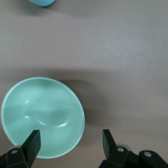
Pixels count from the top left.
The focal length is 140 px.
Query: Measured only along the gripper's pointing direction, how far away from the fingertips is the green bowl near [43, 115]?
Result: 4.0 inches
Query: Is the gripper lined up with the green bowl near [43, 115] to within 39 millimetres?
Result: no
